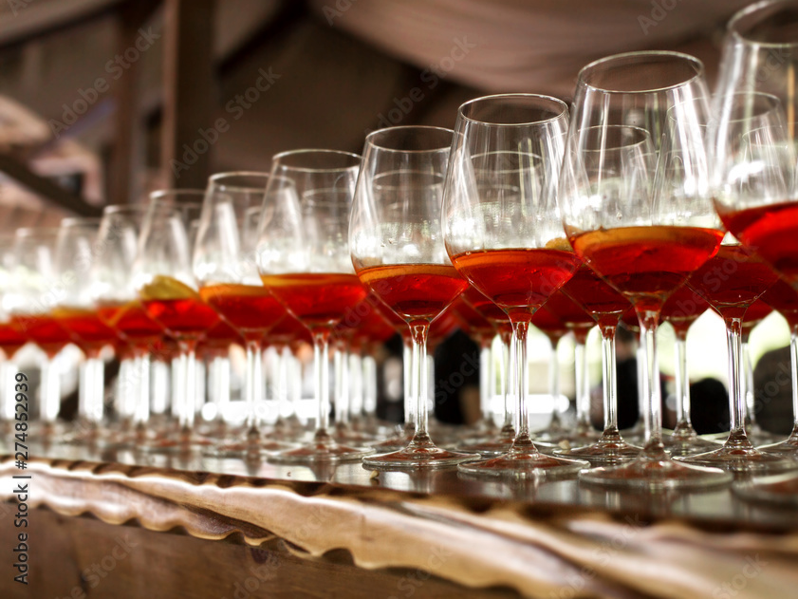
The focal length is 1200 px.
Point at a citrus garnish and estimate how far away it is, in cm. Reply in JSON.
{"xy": [166, 290], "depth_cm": 93.3}
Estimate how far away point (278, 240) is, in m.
0.801
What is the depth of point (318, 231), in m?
0.807
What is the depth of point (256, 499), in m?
0.623
